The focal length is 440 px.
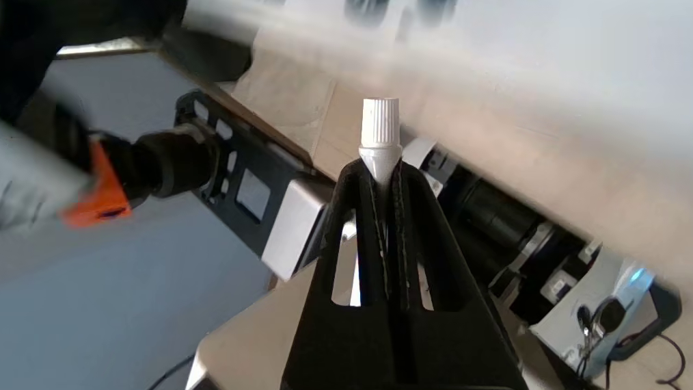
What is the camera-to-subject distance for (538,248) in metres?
0.803

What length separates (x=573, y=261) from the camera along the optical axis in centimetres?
77.8

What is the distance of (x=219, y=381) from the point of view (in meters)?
0.293

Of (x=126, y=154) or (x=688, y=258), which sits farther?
(x=126, y=154)

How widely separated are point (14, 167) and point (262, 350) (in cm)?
24.1

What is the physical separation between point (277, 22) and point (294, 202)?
15.94 inches

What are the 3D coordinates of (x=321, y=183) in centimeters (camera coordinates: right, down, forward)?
(-3.1, -1.5, 53.5)

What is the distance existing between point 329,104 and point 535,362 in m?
1.049

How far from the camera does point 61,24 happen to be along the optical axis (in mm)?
158

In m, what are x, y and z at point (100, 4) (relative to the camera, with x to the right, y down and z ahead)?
(-0.086, -0.067, 0.150)

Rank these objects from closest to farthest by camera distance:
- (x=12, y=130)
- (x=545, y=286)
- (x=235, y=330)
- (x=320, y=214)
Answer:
(x=12, y=130) → (x=235, y=330) → (x=320, y=214) → (x=545, y=286)

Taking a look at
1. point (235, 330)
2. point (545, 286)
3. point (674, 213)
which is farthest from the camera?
point (545, 286)

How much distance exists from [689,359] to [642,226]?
0.947 metres

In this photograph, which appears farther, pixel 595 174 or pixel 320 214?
pixel 320 214

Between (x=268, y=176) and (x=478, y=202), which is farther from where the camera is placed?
(x=478, y=202)

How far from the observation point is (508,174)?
19.7 centimetres

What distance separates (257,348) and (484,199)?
2.107ft

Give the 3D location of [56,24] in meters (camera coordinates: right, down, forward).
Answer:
(-0.107, -0.063, 0.158)

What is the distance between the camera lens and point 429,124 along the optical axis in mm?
217

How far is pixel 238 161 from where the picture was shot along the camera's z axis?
59.3cm

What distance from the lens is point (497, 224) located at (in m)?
0.846

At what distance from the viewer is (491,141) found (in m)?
0.197

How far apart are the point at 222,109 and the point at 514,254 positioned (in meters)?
0.589
